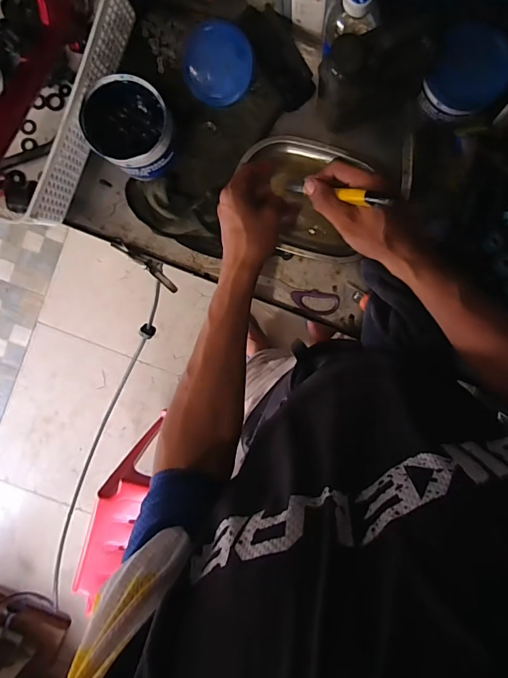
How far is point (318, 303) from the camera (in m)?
0.582
